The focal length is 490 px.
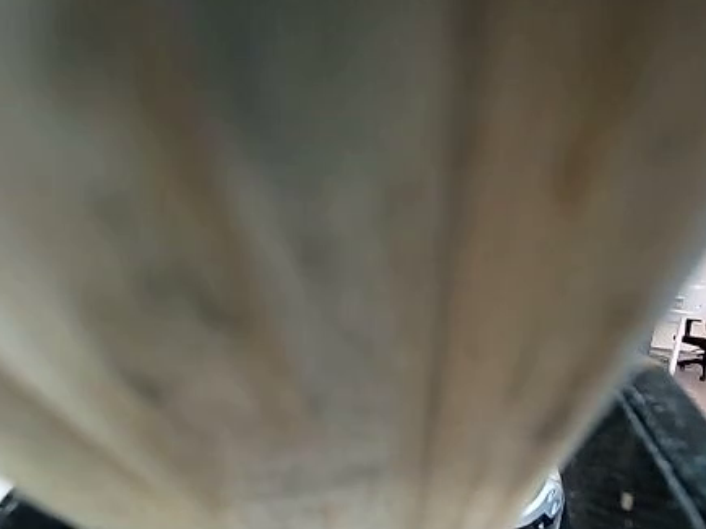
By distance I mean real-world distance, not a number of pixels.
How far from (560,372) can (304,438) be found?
3.2 centimetres

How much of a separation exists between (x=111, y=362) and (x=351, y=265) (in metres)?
0.029

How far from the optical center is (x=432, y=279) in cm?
5.2

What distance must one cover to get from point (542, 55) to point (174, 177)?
40mm

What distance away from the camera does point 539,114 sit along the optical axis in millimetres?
51

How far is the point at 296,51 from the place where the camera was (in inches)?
2.02

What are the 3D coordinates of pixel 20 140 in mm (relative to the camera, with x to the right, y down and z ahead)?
(-36, -13, 57)

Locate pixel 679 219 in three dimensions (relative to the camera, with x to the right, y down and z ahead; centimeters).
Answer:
(3.9, -0.5, 5.7)

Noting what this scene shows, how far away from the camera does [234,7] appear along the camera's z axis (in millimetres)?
52

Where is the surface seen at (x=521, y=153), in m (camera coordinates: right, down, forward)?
(0.018, -0.011, 0.052)

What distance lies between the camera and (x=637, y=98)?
0.053 m

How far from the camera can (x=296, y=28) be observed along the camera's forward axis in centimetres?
5.1

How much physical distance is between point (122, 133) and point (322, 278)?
0.026 metres

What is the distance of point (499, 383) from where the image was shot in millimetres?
57

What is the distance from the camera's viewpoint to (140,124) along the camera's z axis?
2.18 inches

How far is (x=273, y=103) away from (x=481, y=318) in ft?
0.103

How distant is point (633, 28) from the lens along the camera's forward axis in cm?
5.2

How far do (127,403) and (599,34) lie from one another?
0.064 meters
